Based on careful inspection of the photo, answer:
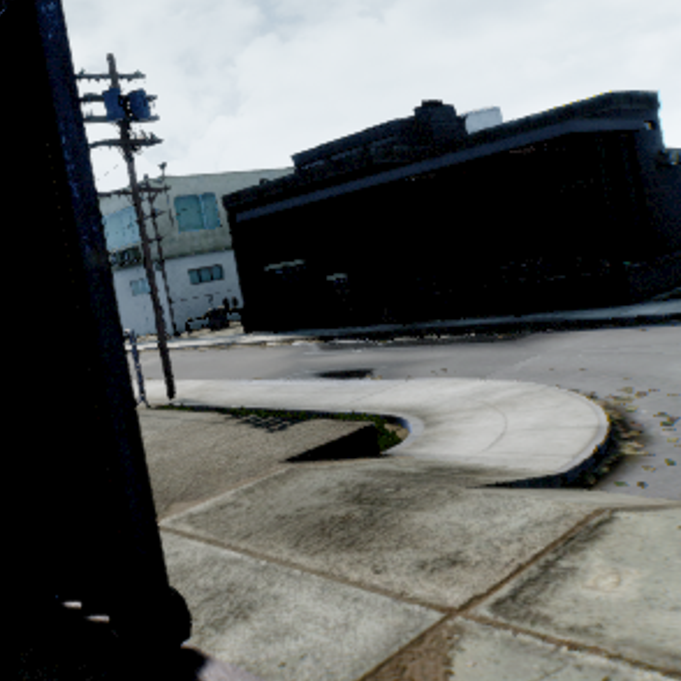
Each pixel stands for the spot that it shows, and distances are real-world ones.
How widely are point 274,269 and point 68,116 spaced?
31171 mm

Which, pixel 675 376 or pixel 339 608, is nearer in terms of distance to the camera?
pixel 339 608

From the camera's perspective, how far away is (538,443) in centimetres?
1146

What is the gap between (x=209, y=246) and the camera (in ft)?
157

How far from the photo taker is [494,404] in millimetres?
14318

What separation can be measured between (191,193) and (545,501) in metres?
42.3

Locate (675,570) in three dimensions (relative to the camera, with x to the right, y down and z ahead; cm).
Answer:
(236, 164, 602)

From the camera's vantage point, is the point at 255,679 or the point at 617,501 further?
the point at 617,501

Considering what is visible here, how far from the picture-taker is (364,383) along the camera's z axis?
1851cm

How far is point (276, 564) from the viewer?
703 cm

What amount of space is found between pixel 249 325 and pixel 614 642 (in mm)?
32953

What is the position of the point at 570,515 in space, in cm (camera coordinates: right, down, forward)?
(201, 155, 731)

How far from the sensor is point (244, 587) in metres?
6.62

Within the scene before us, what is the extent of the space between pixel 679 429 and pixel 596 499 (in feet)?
13.4

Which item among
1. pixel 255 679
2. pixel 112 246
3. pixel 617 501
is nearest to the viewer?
pixel 255 679

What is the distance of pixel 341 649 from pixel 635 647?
6.05 feet

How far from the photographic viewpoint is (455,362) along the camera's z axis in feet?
67.8

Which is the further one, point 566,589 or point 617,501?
point 617,501

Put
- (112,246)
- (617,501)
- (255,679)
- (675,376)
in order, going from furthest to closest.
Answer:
(112,246) > (675,376) > (617,501) > (255,679)

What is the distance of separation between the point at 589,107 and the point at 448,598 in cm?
2578

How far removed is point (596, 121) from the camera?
968 inches

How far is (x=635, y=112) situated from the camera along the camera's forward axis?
94.8 feet

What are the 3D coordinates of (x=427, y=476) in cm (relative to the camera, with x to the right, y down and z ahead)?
(98, 161, 948)
